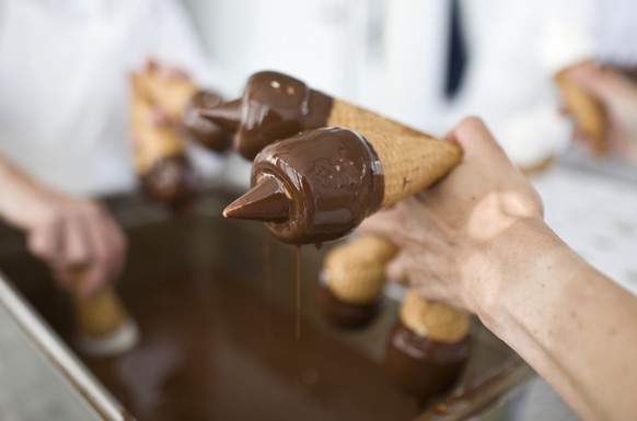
the ice cream cone at pixel [339, 179] width estimate: 3 inches
the cone in background at pixel [290, 113] compared to the ice cream cone at pixel [339, 179], nearer: the ice cream cone
Euclidean the cone in background at pixel [290, 113]–the ice cream cone at pixel [339, 179]: 5 inches
